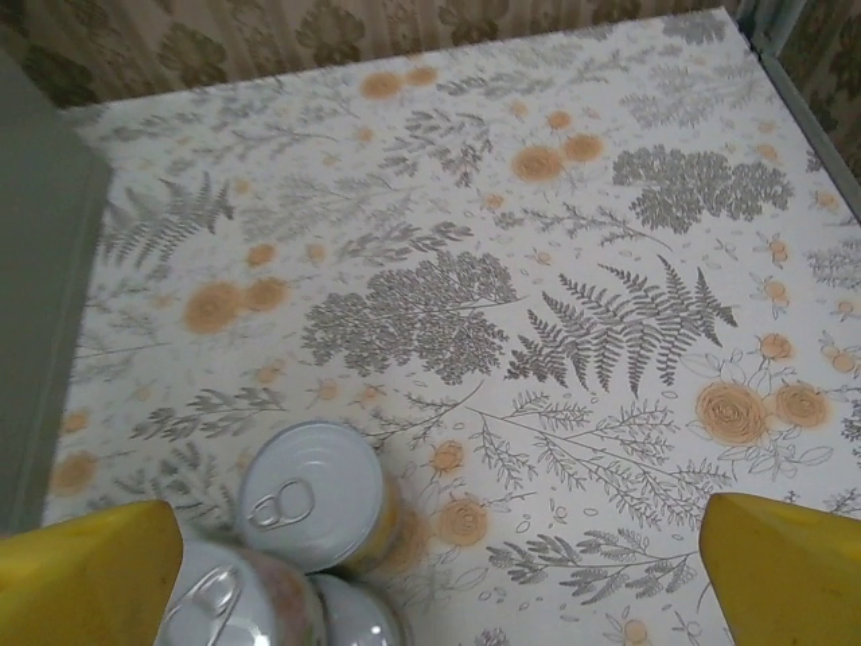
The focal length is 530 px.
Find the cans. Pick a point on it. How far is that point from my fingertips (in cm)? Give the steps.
Where the fingertips would meet: pixel (441, 522), depth ≈ 9.3 cm
Cans: pixel (316, 491), depth ≈ 26.4 cm
Ahead = object depth - fingertip depth = 26.4 - 9.3 = 17.1 cm
Right of the fingertips ≈ -6.0 cm
Down from the fingertips ≈ 5.0 cm
Distance = √(ahead² + right² + down²) = √(17.1² + (-6.0)² + 5.0²) = 18.8 cm
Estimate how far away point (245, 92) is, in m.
0.521
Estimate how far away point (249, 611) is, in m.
0.183
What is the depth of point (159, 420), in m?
0.358
